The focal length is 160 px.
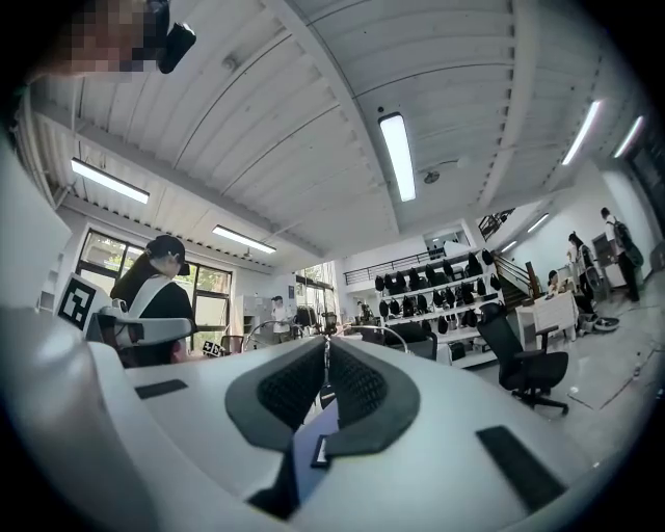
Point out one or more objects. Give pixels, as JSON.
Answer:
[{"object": "rims", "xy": [383, 331]}]

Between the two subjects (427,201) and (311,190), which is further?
(427,201)

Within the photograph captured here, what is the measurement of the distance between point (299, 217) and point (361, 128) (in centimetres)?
178.0

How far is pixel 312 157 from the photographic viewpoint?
1.621 m

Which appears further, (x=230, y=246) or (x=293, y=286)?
(x=293, y=286)

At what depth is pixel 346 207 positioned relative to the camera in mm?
2551

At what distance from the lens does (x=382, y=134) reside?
1.085m

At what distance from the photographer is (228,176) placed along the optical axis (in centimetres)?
164.6

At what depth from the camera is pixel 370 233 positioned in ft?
11.374

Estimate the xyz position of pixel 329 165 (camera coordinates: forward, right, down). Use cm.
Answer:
(176.0, 0.3, -119.0)

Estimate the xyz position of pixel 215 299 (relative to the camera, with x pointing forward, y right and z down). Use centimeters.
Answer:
(353.6, -299.1, 99.0)

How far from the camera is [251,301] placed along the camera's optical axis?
3693mm

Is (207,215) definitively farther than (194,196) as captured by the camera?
Yes

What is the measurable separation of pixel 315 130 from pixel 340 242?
2.630 meters

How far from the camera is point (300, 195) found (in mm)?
2202

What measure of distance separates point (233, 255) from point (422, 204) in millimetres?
4590

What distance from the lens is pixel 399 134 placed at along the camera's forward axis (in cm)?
105.5

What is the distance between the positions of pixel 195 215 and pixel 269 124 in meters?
2.086
